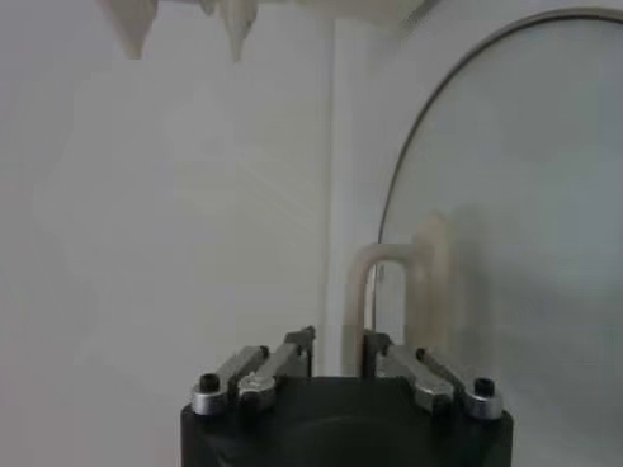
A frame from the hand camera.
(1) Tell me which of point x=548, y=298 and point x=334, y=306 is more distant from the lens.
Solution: point x=334, y=306
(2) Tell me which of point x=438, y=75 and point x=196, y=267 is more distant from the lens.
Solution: point x=196, y=267
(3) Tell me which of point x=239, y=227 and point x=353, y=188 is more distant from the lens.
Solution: point x=239, y=227
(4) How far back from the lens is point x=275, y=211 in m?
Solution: 0.548 m
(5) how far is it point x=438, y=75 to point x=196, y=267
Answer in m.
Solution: 0.379 m
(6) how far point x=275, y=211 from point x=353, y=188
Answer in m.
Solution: 0.136 m
